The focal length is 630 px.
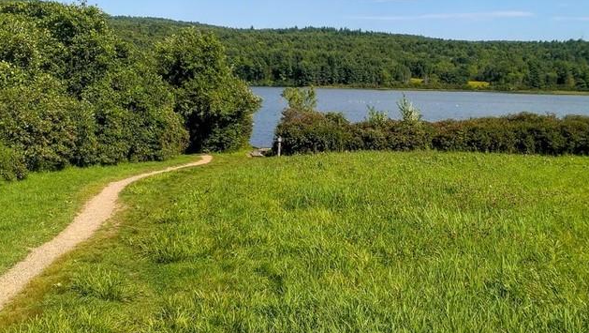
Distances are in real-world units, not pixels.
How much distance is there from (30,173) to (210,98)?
1202cm

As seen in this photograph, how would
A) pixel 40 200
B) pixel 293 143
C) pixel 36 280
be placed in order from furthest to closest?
pixel 293 143, pixel 40 200, pixel 36 280

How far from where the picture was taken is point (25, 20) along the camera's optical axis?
963 inches

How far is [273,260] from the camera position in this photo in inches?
335

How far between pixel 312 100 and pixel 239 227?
3488cm

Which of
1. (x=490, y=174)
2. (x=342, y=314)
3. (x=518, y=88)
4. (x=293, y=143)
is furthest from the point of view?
(x=518, y=88)

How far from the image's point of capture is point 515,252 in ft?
27.7

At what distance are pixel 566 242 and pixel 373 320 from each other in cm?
459

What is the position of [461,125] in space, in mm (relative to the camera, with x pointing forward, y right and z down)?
(26265, 7069, -1748)

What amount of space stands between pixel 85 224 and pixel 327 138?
16076 mm

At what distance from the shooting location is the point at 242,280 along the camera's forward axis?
25.5ft

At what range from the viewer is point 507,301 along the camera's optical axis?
646 cm

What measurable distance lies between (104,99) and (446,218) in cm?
1608

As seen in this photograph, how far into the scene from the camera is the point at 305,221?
416 inches

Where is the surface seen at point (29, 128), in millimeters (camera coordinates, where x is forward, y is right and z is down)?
(18903, -7876, -1124)

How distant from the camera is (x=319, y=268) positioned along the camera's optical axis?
7.98 m

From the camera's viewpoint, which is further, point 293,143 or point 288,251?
point 293,143

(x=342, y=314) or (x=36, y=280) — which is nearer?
(x=342, y=314)

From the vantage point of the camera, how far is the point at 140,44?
141 feet

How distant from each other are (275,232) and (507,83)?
71834mm

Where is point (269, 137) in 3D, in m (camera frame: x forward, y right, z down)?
(41.92, -1.67, -1.95)

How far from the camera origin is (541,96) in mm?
76432

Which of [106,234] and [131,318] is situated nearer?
[131,318]
